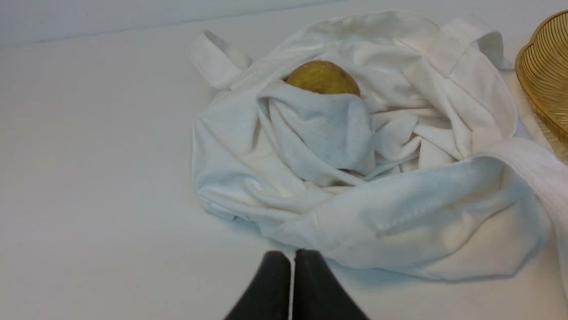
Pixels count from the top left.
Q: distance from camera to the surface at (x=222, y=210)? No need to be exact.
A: 0.29 m
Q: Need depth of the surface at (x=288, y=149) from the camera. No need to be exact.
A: 0.27 m
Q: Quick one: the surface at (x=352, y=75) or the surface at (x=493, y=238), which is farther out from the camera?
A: the surface at (x=352, y=75)
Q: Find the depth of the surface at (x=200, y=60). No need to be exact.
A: 0.34 m
